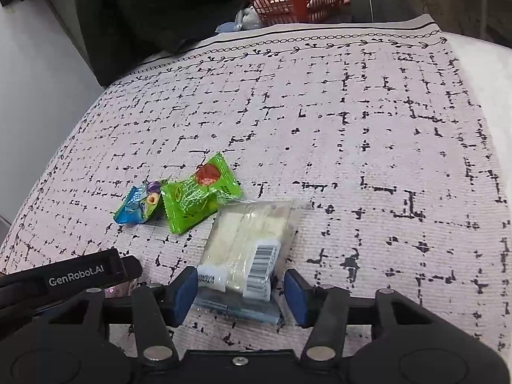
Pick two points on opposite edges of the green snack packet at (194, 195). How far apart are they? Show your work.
Real size ≈ 6.2 cm
Edges: (166, 212), (232, 174)
Size in pixels = √((232 − 166)² + (212 − 174)²) = 76 px
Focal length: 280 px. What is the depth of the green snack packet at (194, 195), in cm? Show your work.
Depth = focal length × real size ÷ size in pixels = 280 × 6.2 ÷ 76 = 22.8 cm
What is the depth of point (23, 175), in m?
1.05
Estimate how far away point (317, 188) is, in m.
0.19
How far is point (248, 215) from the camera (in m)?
0.15
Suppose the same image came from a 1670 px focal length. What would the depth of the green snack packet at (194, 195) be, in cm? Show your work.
Depth = focal length × real size ÷ size in pixels = 1670 × 6.2 ÷ 76 = 136.2 cm
